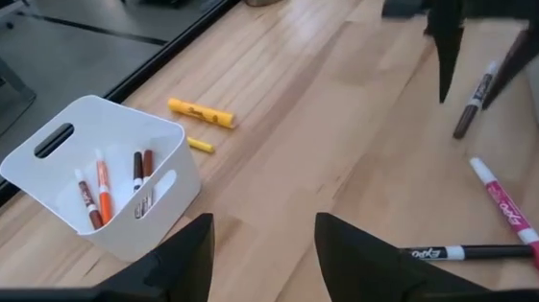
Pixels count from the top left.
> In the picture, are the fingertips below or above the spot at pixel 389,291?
In the picture, the fingertips are above the spot at pixel 389,291.
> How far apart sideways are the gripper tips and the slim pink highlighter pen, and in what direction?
The lateral move that lines the hand up with the slim pink highlighter pen is 221 millimetres right.
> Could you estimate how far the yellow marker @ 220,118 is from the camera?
The camera is separated from the yellow marker @ 220,118 by 413 millimetres.
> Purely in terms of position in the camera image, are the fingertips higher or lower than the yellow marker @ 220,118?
The fingertips are lower in the camera image.
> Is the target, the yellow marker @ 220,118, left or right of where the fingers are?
With respect to the fingers, the yellow marker @ 220,118 is located on the left.
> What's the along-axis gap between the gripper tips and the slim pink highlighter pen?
For the fingertips to be even with the slim pink highlighter pen, the arm must advance 126 millimetres.
